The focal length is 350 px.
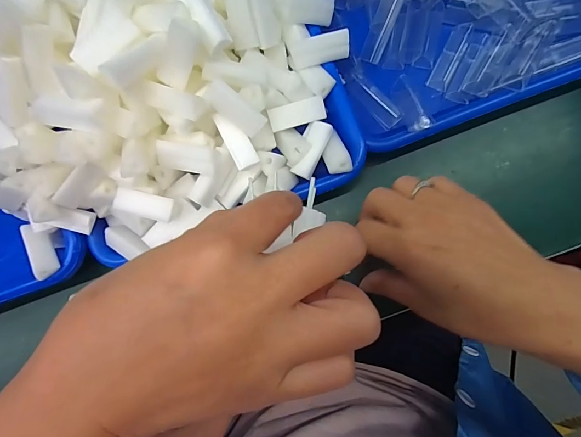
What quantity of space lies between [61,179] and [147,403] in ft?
0.65

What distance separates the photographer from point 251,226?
0.13 meters

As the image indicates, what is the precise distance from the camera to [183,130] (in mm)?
250

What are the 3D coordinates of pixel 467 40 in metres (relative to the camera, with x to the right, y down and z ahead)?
(0.149, -0.150, 0.294)

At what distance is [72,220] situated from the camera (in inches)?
10.83

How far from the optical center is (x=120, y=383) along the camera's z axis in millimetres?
111

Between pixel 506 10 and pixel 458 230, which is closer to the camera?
pixel 458 230

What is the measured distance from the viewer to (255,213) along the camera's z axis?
0.430 feet

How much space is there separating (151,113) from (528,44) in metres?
0.30

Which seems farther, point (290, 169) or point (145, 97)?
point (290, 169)

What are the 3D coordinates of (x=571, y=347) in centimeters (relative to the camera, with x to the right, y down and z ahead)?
(13.8, 6.3, 17.1)

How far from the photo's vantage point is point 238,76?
253mm

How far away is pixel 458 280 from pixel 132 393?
0.16 metres

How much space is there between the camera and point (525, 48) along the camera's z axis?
27.8 centimetres

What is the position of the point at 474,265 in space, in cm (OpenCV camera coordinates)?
(9.9, 2.6, 18.8)

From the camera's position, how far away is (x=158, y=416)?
0.12 m

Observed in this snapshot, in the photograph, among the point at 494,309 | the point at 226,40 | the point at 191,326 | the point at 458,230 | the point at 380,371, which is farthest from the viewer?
the point at 380,371

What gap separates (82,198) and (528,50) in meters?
0.37

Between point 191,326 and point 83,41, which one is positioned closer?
point 191,326

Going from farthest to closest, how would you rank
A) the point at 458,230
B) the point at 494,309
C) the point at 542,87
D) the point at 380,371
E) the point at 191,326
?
the point at 380,371 → the point at 542,87 → the point at 458,230 → the point at 494,309 → the point at 191,326

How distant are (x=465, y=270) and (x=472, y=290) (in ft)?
0.04

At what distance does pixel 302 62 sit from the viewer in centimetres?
28.1

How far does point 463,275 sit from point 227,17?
0.770ft
